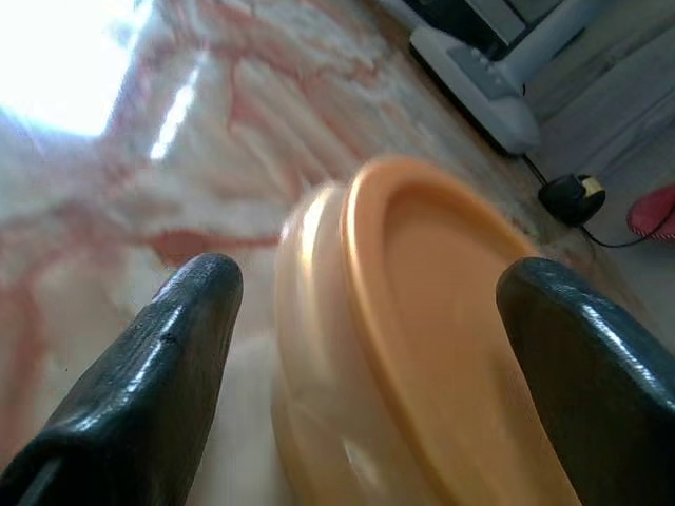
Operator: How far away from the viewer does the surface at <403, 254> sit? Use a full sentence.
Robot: The distance from the camera to the surface at <403, 254> is 11.2 cm.
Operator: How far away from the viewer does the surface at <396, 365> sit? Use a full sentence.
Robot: The distance from the camera to the surface at <396, 365> is 7.3 cm.
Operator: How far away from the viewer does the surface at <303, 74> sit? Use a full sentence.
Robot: The distance from the camera to the surface at <303, 74> is 28.6 cm.
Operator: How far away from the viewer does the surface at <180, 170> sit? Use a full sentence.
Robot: The distance from the camera to the surface at <180, 170> is 15.9 cm.
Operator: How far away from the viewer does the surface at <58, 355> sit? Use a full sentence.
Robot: The distance from the camera to the surface at <58, 355> is 10.2 cm.
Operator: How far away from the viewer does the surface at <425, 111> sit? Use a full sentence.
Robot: The distance from the camera to the surface at <425, 111> is 44.5 cm.
